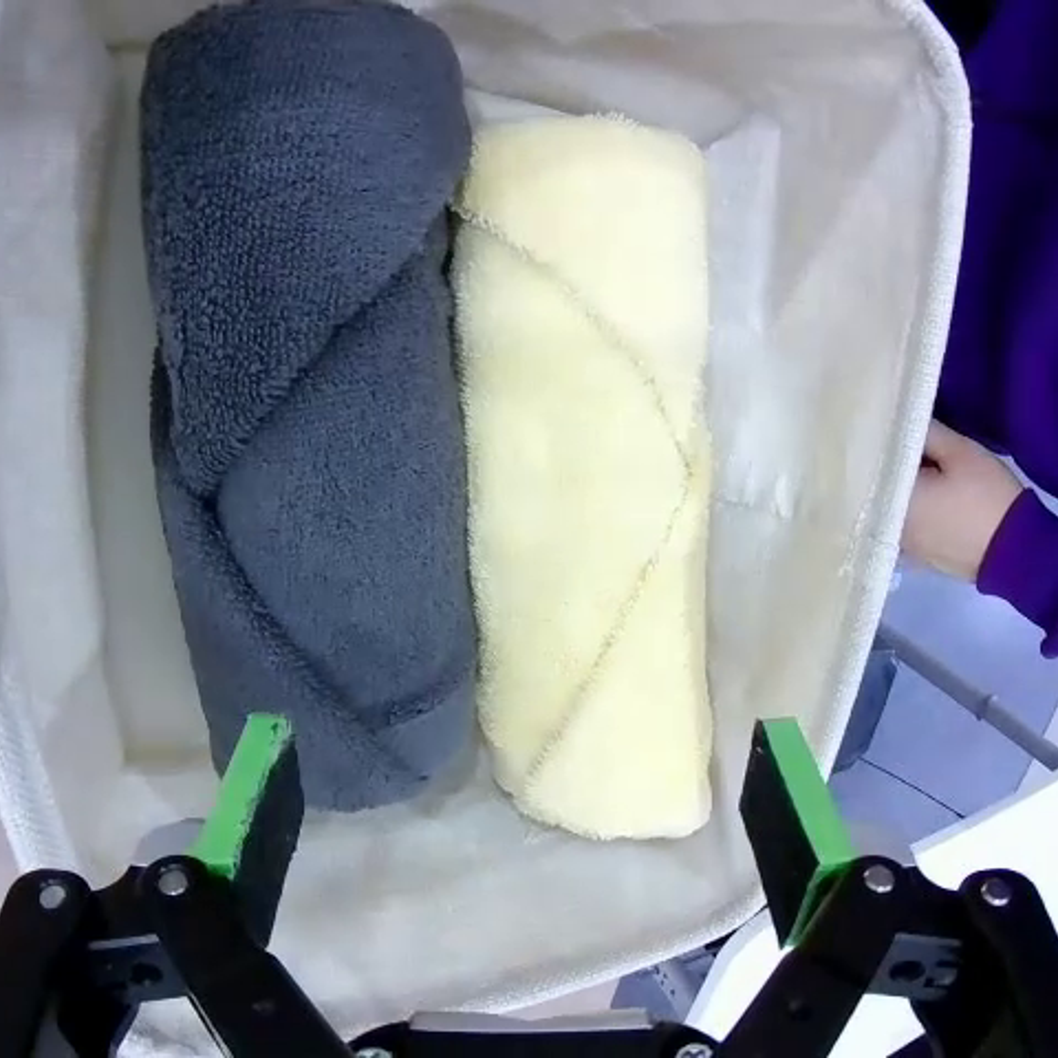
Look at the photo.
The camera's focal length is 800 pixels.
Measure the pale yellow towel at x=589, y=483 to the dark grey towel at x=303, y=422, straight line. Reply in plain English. Best guess: 81 mm.
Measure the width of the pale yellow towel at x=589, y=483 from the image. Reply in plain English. Approximately 73 mm.
